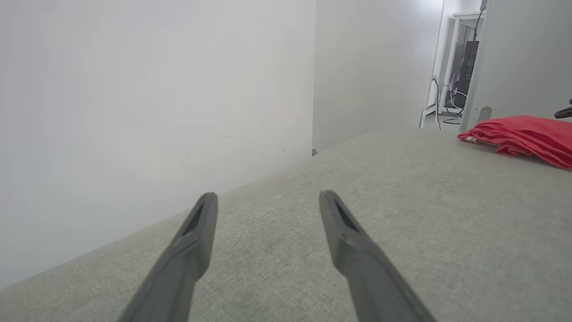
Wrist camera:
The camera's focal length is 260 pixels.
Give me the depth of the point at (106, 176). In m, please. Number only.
0.325

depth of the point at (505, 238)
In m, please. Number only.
0.194

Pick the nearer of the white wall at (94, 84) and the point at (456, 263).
point at (456, 263)

